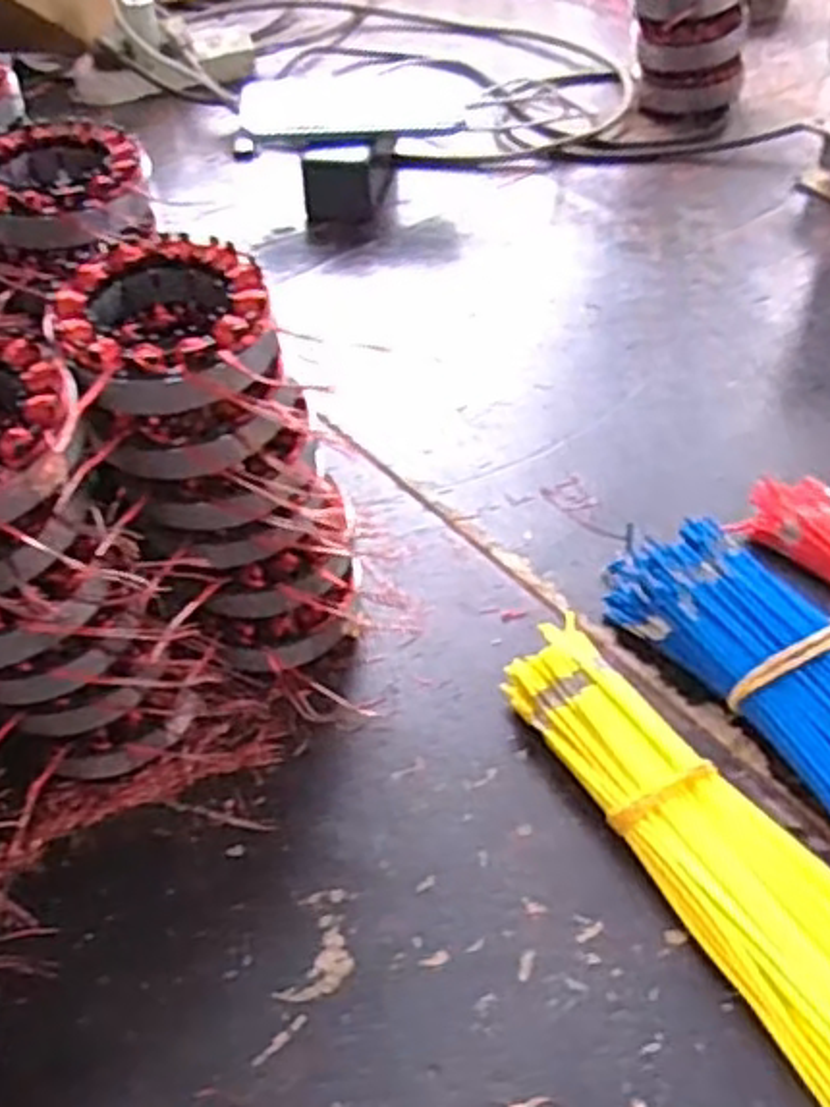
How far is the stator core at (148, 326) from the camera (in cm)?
42.5
